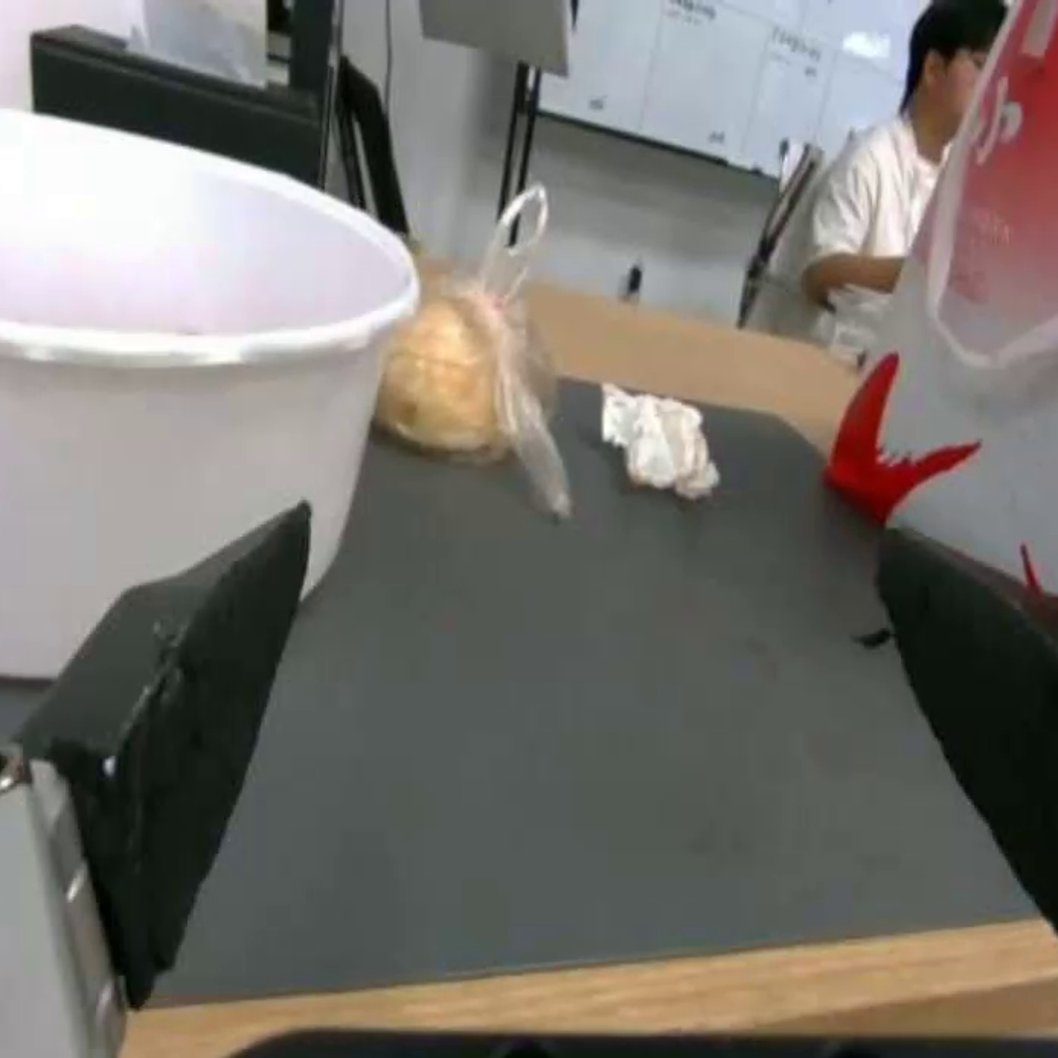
Query: So how far away from us is the crumpled white tissue in this picture in inches? Round it. Spell it out.
Result: Seventeen inches.
